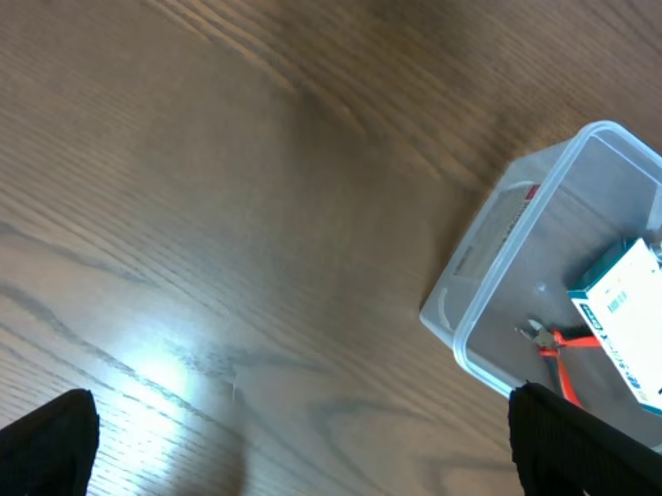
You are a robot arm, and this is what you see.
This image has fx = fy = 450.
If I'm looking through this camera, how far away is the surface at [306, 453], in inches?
14.3 in

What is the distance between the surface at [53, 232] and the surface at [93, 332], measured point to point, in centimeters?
8.0 cm

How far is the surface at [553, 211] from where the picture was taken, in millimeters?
387 mm

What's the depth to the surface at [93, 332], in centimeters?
32.9 cm

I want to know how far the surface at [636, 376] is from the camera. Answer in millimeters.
371 mm

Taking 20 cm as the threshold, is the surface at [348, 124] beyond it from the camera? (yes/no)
Yes

